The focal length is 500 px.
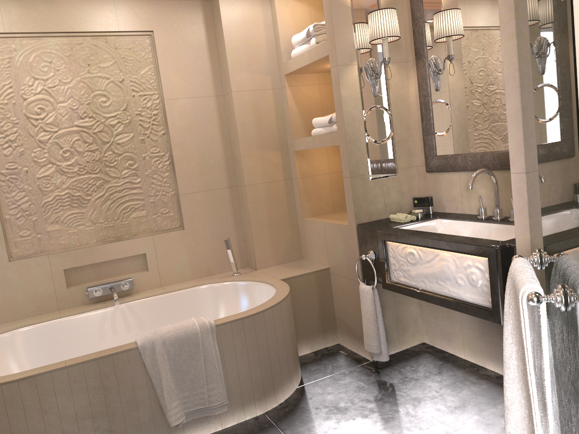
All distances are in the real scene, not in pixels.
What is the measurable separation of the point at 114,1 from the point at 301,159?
1568 millimetres

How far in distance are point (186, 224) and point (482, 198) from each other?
1.90 metres

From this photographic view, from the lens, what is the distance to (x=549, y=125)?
1605 millimetres

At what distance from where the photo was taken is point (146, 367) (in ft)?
7.64

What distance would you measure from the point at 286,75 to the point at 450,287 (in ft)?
6.24

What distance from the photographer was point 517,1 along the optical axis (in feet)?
5.82

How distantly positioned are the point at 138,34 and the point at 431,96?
1.90m

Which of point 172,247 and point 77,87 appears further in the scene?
point 172,247

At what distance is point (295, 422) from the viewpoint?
2.48 meters

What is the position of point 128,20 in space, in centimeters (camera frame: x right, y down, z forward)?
(-103, -126, 320)

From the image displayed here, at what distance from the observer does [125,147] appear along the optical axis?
3268 mm

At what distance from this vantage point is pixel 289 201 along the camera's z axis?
3613mm

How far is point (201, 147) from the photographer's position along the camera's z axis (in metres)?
3.46

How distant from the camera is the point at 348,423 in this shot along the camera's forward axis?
7.93ft

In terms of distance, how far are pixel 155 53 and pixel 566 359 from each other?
2926 mm

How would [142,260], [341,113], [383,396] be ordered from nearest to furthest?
[383,396] < [341,113] < [142,260]

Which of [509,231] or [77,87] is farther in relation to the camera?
[77,87]

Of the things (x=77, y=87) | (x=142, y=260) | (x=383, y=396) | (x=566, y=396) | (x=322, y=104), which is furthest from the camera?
(x=322, y=104)

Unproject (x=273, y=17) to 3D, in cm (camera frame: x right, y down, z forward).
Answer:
(-11, -137, 345)

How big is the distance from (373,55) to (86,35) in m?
1.77

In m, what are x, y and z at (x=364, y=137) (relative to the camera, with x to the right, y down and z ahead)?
(0.45, -0.47, 2.96)

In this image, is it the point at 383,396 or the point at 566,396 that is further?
the point at 383,396

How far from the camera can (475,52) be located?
8.42ft
